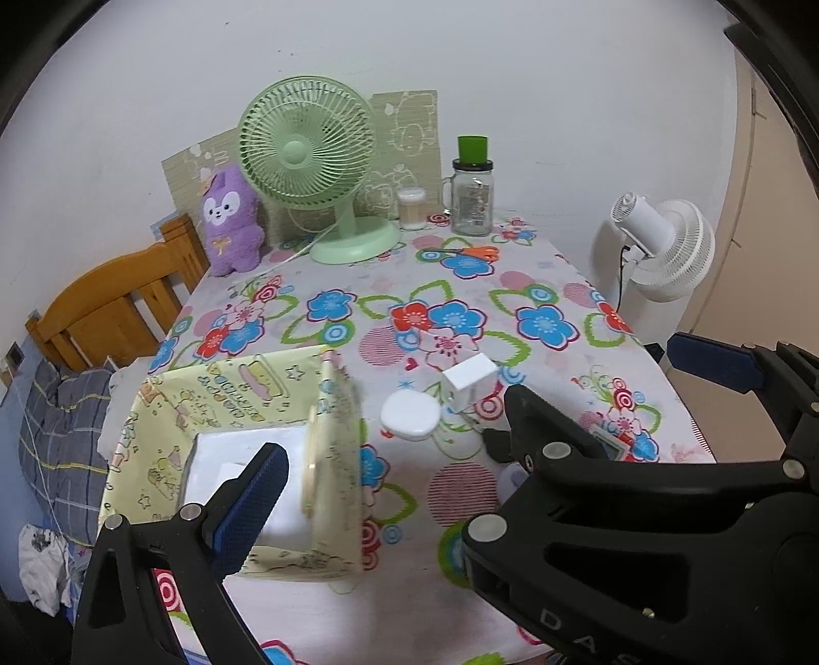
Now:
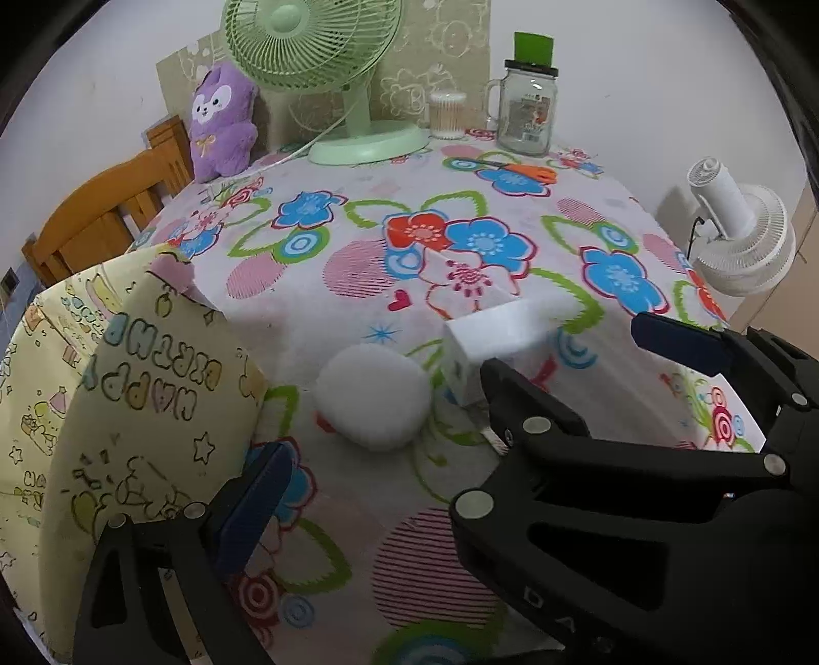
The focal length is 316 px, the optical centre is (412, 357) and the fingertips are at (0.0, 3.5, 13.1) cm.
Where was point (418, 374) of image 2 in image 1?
[432, 400]
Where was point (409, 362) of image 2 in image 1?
[427, 396]
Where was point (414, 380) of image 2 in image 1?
[431, 403]
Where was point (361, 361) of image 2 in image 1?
[402, 398]
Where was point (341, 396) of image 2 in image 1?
[396, 416]
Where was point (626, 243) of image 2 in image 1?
[549, 297]
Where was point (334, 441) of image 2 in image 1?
[394, 440]
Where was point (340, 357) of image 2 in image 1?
[390, 399]
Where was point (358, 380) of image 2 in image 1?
[403, 408]
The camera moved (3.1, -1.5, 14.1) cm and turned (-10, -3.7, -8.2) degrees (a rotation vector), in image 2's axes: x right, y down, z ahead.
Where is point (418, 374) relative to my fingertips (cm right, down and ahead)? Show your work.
Match in image 1: (432, 400)
Lens distortion: small
With the camera's turn undone = (432, 400) rotated by (10, 3.7, 8.2) degrees = (450, 349)
Disparity in x = 450 - 418 = 32 px
Pixels from centre = 450 - 412 = 38 px
Depth = (focal length · move right - pixels from centre · move ahead) / disparity = (316 · 3.1 - 38 · 14.1) / 32 = (979.6 - 535.8) / 32 = 443.8 / 32 = 13.9 cm
Right of the camera = (x - centre x) · depth / focal length = (418 - 412) · 13.9 / 316 = 0.3 cm
Down from the camera = (y - centre y) · depth / focal length = (374 - 357) · 13.9 / 316 = 0.7 cm
From the fingertips = (right, down, depth) - fingertips = (0.3, 0.7, 13.9) - (0.0, 3.5, 13.1) = (0.3, -2.8, 0.8) cm
Between the fingers? no
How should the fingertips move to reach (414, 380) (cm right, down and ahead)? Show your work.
Match in image 1: (431, 403)
Lens distortion: small
With the camera's turn undone = (431, 403) rotated by (10, 3.7, 8.2) degrees = (448, 351)
Disparity in x = 448 - 414 = 34 px
Pixels from centre = 448 - 412 = 36 px
Depth = (focal length · move right - pixels from centre · move ahead) / disparity = (316 · 3.1 - 36 · 14.1) / 34 = (979.6 - 507.6) / 34 = 472 / 34 = 13.9 cm
Right of the camera = (x - centre x) · depth / focal length = (414 - 412) · 13.9 / 316 = 0.1 cm
Down from the camera = (y - centre y) · depth / focal length = (380 - 357) · 13.9 / 316 = 1.0 cm
From the fingertips = (right, down, depth) - fingertips = (0.1, 1.0, 13.9) - (0.0, 3.5, 13.1) = (0.1, -2.5, 0.8) cm
Between the fingers? no
